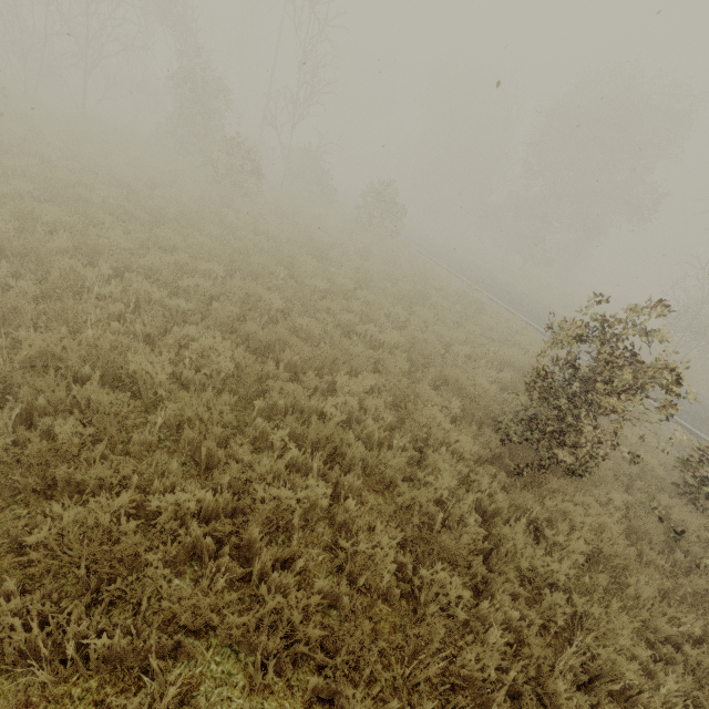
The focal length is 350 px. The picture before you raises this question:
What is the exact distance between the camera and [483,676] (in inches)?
118

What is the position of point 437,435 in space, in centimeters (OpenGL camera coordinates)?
(130, -128, -558)

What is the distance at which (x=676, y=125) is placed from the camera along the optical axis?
26.8 meters

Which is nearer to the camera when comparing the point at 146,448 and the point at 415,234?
the point at 146,448

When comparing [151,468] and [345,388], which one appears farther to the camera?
[345,388]

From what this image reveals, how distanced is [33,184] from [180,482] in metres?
9.74

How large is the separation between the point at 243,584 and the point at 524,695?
2645 millimetres

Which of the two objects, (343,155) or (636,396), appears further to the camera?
(343,155)

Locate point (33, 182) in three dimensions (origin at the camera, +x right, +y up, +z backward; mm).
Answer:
(-8192, 4400, -9055)

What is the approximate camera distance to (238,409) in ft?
16.8

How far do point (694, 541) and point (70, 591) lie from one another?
852 centimetres

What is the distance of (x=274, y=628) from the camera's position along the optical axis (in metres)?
2.78

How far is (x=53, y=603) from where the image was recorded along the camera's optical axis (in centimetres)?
261

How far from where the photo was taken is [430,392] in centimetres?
643

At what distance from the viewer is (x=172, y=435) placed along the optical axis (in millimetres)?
4332

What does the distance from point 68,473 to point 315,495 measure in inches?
97.3

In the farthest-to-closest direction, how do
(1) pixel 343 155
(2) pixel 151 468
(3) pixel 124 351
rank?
(1) pixel 343 155, (3) pixel 124 351, (2) pixel 151 468

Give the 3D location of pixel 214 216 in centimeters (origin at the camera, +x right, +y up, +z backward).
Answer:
(-473, 466, -1197)

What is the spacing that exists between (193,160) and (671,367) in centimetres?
2419

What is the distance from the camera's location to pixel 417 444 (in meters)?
5.48

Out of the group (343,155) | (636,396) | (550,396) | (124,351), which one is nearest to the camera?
(636,396)

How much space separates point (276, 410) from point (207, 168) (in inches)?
700

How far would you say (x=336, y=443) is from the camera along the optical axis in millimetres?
4586
